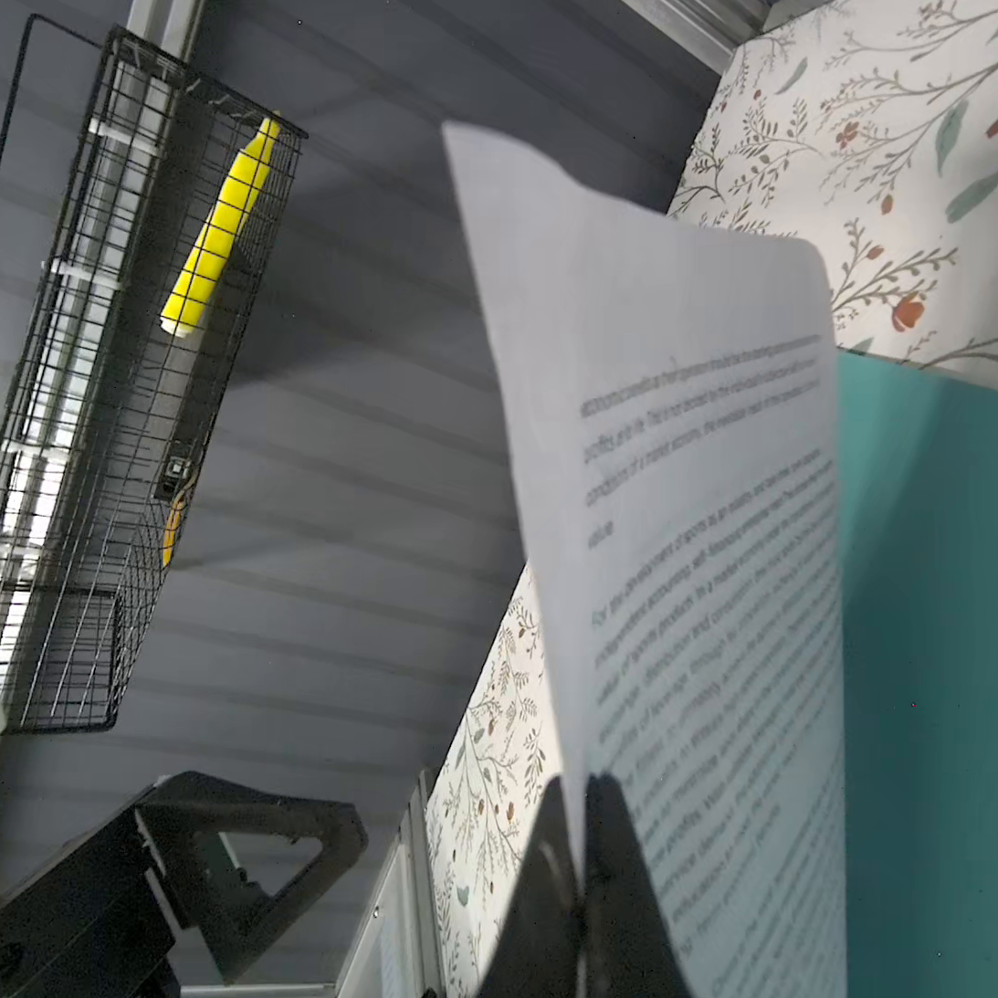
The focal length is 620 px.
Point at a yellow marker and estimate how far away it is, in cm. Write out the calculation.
Position in the image: (182, 315)
Edges: (173, 334), (271, 120)
Size in the image = √((271 − 173)² + (334 − 120)²) = 235 px
Actual size ≈ 11.7 cm
Distance = focal length × actual size / size in the image = 620 × 11.7 / 235 = 30.9 cm
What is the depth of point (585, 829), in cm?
7.9
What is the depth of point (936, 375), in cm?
24.9
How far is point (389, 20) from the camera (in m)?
0.453
